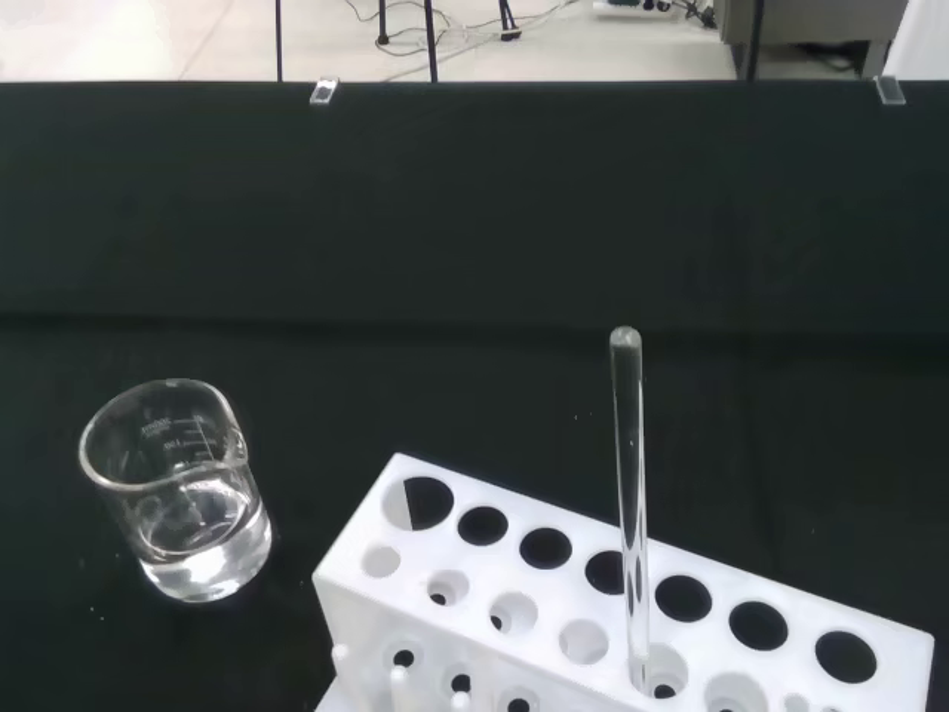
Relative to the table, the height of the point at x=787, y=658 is 8.9 centimetres.
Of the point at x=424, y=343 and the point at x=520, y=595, the point at x=424, y=343 is lower.
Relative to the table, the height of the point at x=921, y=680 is 8.8 centimetres.
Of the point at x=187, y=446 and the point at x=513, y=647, the point at x=187, y=446 is lower.
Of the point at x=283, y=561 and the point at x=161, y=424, the point at x=161, y=424 is higher.
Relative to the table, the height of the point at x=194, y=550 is 4.0 centimetres.
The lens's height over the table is 40.4 centimetres.
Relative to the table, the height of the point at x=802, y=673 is 8.9 centimetres.
